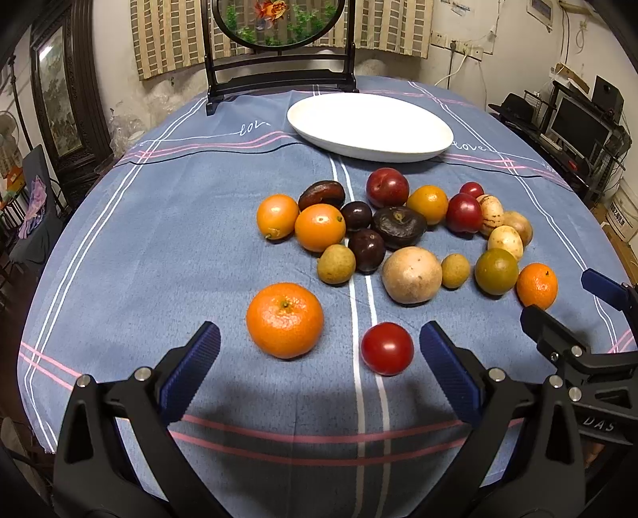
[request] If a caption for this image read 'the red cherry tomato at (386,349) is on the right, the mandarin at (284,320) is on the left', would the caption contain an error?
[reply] No.
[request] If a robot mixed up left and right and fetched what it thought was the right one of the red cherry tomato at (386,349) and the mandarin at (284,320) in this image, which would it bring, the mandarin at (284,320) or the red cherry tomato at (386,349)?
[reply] The mandarin.
